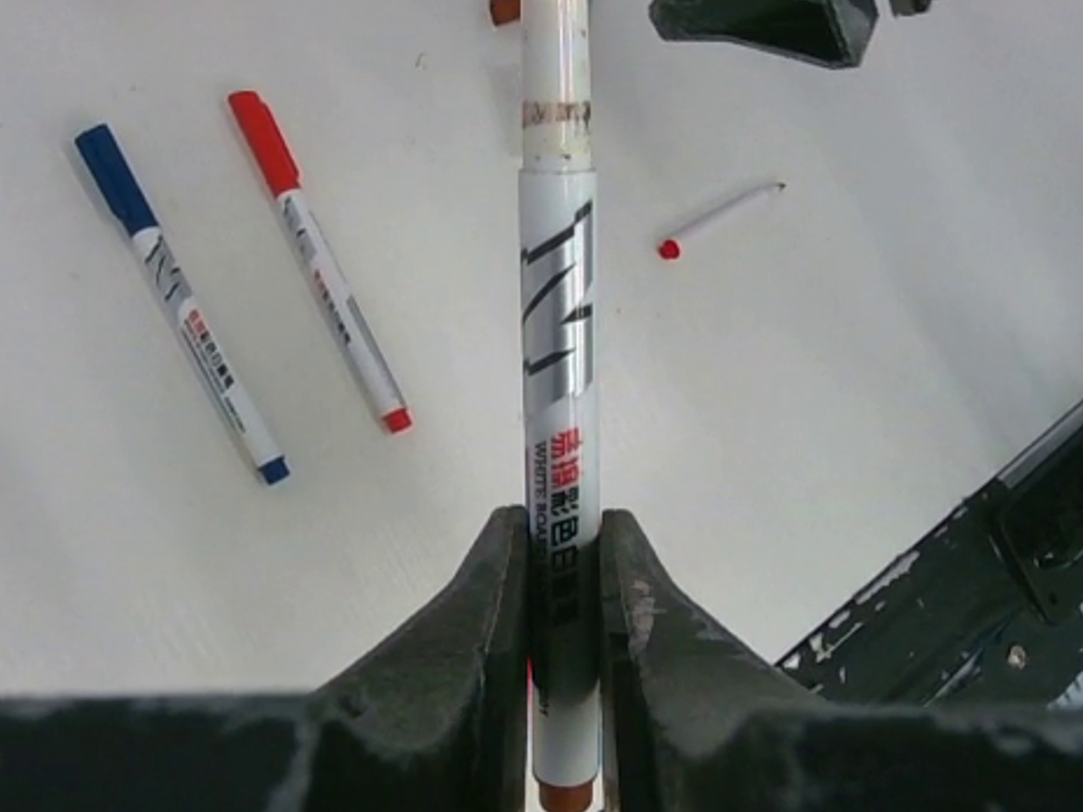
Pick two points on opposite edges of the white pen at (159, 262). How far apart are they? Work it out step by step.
Real size ≈ 13.7 cm
Endpoints: (89, 130), (275, 481)
Apparent size = √((275 - 89)² + (481 - 130)²) = 397 px
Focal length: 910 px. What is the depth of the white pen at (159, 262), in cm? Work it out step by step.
Depth = focal length × real size / apparent size = 910 × 13.7 / 397 = 31.4 cm
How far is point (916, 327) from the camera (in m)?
0.48
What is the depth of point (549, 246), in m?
0.11
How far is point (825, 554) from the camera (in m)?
0.43
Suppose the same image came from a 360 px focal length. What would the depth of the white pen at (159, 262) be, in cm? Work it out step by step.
Depth = focal length × real size / apparent size = 360 × 13.7 / 397 = 12.4 cm
